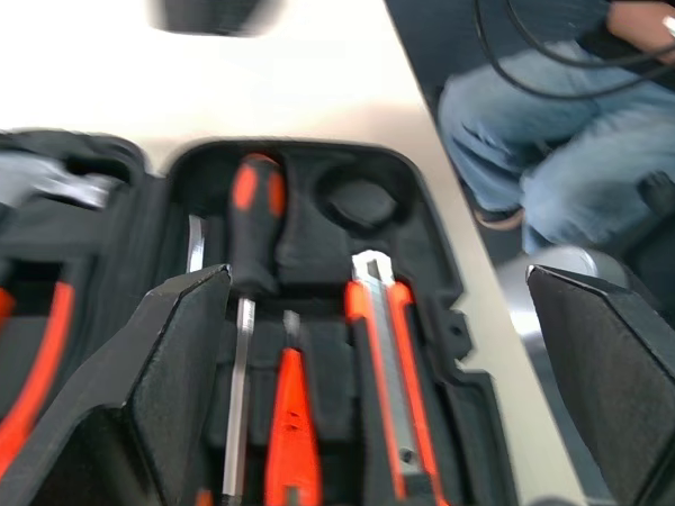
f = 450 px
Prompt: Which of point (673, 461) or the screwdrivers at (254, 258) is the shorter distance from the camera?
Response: point (673, 461)

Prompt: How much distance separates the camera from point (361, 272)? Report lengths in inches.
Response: 8.4 in

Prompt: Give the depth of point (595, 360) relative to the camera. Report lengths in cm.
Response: 7.6 cm

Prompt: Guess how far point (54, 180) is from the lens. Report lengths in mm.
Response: 224 mm

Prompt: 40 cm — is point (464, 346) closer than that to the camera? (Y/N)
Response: Y

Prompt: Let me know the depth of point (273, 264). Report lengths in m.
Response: 0.208 m

